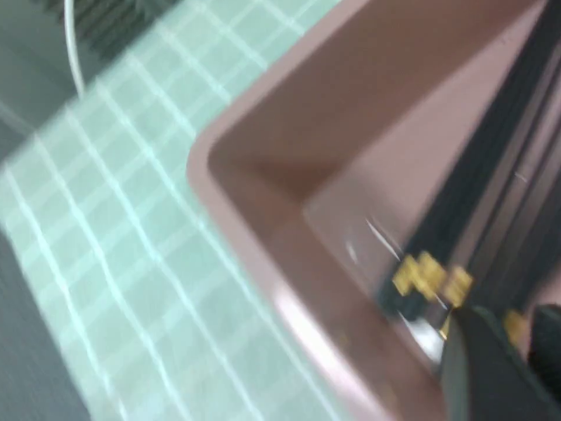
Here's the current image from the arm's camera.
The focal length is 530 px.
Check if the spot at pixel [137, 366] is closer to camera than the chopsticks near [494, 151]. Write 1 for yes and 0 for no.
0
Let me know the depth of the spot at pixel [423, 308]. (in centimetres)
Estimated at 30.1 centimetres.
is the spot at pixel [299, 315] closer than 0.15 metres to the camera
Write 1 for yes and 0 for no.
0
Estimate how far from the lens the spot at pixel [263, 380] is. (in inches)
I'd say 12.9 inches.
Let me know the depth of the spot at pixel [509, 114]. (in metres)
About 0.319 metres from the camera.
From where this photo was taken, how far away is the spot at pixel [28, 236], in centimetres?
Roughly 46.4 centimetres from the viewpoint.
